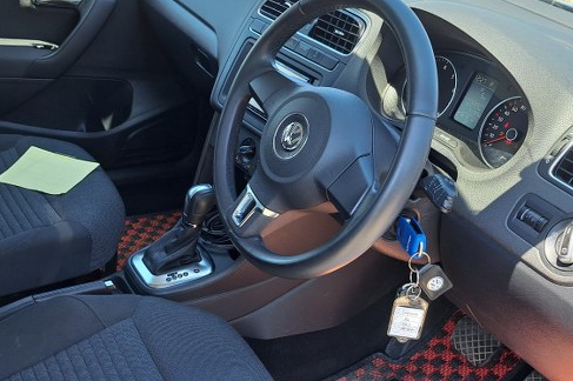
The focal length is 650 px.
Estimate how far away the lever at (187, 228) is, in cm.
124.1
